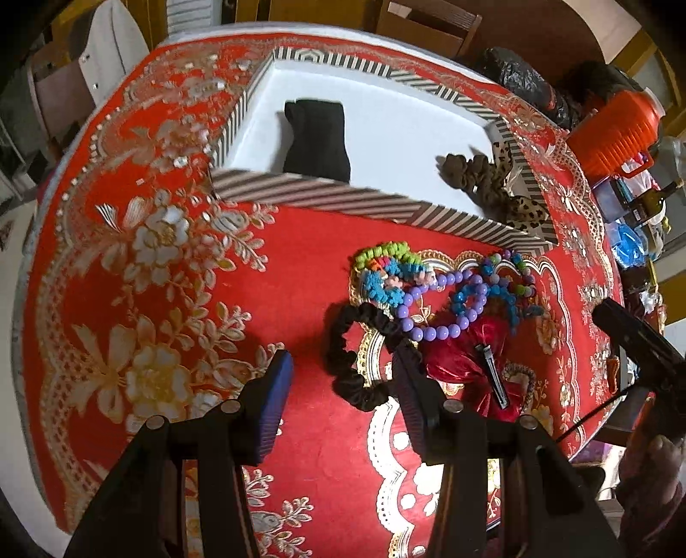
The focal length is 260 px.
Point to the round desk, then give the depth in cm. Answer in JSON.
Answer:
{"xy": [128, 257], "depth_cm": 14.4}

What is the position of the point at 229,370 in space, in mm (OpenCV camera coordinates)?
(-69, 50, 143)

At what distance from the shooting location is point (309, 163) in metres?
0.171

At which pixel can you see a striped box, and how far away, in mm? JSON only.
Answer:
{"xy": [365, 201], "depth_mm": 176}

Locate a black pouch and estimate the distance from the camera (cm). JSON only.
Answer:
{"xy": [317, 142], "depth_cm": 17.7}

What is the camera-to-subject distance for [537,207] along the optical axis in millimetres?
186

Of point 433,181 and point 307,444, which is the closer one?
point 307,444

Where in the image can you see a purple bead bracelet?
[433,309]

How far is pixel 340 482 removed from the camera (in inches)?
5.39

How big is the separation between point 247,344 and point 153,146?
0.685 feet

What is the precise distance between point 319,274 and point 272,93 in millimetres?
219

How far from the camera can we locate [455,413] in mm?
71

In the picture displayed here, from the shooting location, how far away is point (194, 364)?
0.139 metres

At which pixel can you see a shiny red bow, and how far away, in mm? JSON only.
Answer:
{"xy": [467, 365], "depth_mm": 166}

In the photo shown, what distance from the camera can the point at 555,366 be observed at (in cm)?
21.1

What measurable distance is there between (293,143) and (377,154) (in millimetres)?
89

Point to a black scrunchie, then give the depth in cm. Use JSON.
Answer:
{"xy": [352, 356], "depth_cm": 15.4}

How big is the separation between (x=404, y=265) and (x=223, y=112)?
23.3 centimetres

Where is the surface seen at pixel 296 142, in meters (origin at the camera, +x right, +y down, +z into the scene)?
(-0.035, -0.108, 0.171)

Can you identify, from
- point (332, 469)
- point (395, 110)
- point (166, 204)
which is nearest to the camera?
point (332, 469)

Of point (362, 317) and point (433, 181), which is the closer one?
point (362, 317)

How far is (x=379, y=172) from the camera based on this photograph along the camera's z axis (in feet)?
0.713

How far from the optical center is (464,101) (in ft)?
0.903
